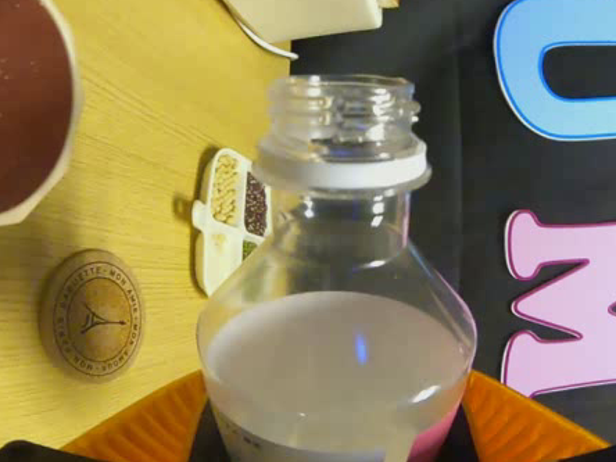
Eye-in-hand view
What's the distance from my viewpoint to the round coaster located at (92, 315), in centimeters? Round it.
25 cm
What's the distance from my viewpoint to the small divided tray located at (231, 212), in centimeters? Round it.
39 cm
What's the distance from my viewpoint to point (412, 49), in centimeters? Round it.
65 cm
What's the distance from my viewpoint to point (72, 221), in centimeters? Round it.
25 cm
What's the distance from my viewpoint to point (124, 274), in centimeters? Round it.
29 cm
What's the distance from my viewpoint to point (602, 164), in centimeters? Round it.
59 cm
